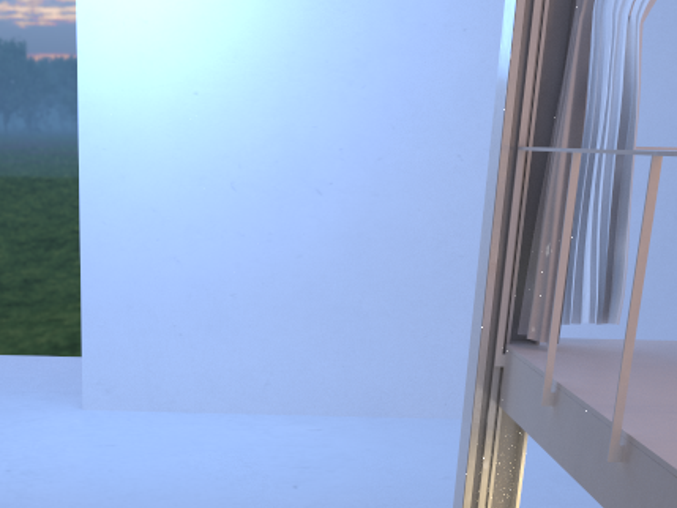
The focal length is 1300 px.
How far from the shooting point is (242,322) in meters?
9.89

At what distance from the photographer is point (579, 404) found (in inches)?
114

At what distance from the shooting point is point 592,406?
282cm

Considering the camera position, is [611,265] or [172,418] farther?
[172,418]

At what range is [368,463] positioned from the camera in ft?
27.9

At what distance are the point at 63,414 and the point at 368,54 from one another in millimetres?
3209

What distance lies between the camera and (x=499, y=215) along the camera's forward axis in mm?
3664

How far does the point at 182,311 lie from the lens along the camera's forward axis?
985cm

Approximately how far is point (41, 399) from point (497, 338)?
709cm

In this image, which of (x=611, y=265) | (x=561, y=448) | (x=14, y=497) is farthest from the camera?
(x=14, y=497)

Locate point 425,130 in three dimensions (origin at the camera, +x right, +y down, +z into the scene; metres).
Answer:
(0.58, -0.77, 9.91)

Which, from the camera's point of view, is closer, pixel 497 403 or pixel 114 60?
pixel 497 403

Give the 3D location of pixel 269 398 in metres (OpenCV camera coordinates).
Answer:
(-0.50, 1.03, 9.95)

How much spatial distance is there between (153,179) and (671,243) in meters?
3.70

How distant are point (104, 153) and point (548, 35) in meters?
6.39

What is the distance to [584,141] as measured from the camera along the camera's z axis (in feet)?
12.1

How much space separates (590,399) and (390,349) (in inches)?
280

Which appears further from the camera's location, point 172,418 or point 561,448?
point 172,418

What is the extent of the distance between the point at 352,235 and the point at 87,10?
232 centimetres

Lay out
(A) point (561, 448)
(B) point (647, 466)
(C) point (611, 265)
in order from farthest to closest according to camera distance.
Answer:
(C) point (611, 265) > (A) point (561, 448) > (B) point (647, 466)

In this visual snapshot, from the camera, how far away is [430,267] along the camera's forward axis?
998 centimetres

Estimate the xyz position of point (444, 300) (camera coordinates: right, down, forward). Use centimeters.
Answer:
(76, 36, 1000)

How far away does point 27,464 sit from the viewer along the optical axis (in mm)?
8036
